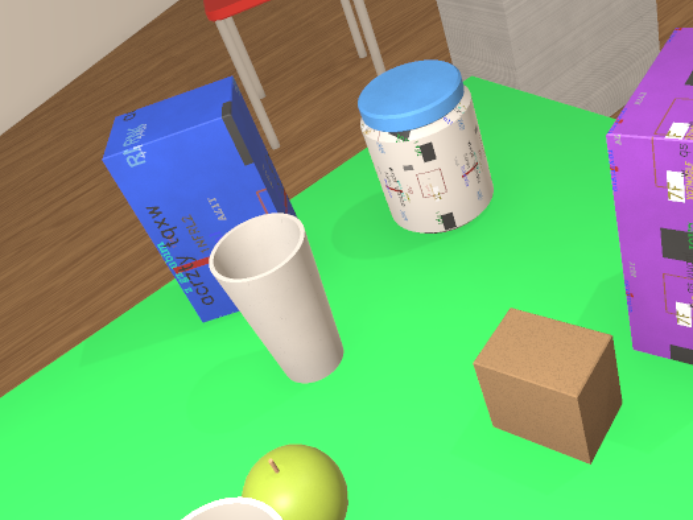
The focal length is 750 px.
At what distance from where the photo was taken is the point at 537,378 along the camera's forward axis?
0.40 m

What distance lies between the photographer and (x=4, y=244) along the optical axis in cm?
240.1

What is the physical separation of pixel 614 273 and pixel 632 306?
0.265 feet

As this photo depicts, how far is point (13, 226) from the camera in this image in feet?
8.13

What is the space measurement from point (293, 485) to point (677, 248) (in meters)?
0.23

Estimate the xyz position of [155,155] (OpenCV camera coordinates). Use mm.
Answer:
(-131, -72, 513)

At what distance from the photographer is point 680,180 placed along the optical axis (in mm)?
359

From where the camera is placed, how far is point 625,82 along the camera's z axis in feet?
6.12

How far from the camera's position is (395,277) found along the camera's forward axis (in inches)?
22.86

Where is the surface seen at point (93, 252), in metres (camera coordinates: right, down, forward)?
(-0.739, -0.021, 2.191)

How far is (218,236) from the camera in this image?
22.09 inches

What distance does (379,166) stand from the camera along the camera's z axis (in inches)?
22.81

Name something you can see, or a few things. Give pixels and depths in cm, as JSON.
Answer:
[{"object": "box", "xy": [551, 383], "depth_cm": 39.0}, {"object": "cup", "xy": [280, 293], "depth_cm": 46.4}, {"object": "jar", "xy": [427, 145], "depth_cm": 54.4}]

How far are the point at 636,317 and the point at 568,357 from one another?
69 millimetres
